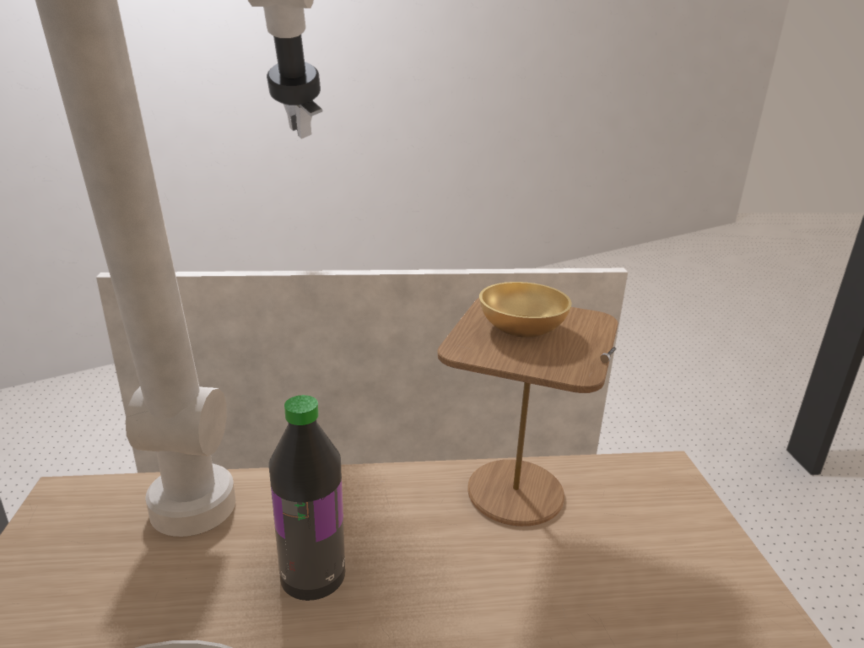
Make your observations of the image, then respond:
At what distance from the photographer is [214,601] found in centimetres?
63.2

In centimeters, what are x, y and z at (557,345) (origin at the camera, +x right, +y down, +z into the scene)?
(13.3, 2.3, 67.3)

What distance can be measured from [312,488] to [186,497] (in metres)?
0.21

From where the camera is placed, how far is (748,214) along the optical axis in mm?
5340

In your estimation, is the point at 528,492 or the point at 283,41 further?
the point at 283,41

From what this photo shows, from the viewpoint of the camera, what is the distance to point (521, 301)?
29.00 inches

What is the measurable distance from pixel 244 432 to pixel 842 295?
1906 mm

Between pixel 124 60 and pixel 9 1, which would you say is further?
pixel 9 1

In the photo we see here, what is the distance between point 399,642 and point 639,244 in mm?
4292

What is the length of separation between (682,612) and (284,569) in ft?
1.31

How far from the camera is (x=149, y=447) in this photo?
0.67 metres

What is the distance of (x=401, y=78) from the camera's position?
3015mm

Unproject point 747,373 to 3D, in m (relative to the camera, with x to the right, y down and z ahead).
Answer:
(1.417, 0.222, 2.852)

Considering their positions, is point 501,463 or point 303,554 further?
point 501,463

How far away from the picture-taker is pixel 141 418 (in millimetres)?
660

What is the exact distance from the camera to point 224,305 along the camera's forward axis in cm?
103.6

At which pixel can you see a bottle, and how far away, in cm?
(307, 504), 58.4 cm

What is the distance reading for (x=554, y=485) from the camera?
794 mm
